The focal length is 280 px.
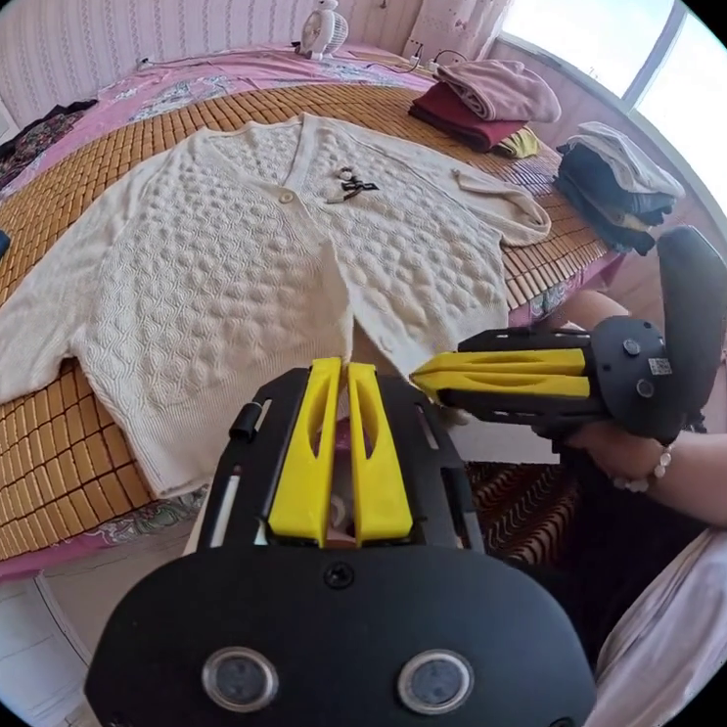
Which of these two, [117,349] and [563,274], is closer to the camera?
[117,349]

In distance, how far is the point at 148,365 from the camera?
0.222 m

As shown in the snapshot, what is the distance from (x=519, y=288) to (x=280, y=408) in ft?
1.417

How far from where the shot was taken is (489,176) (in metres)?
0.511

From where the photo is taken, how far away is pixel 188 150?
0.354m

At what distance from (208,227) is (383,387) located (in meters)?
0.333

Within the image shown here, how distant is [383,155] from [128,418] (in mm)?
576

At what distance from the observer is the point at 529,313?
410 millimetres

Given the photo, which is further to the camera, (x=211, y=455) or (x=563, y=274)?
(x=563, y=274)

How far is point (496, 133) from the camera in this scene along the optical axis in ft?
1.705

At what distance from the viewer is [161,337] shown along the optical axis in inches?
9.32

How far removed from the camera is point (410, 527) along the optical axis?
0.204ft

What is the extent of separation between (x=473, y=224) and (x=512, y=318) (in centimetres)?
16.5

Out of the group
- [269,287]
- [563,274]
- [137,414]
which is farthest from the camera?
[563,274]

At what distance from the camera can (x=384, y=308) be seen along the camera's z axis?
302 millimetres

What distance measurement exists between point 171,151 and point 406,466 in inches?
24.84

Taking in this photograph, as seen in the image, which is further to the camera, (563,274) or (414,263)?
(563,274)

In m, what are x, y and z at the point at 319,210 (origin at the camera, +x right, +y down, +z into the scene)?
(-0.058, -0.208, 0.341)

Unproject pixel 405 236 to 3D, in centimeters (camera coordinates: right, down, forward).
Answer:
(5.9, -17.4, 35.5)

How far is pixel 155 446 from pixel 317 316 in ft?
0.668

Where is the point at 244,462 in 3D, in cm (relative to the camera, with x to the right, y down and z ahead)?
(-3.4, 2.9, 7.3)

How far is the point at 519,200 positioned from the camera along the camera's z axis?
1.497 ft

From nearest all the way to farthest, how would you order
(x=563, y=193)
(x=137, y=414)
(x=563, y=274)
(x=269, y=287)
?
(x=137, y=414) → (x=269, y=287) → (x=563, y=274) → (x=563, y=193)
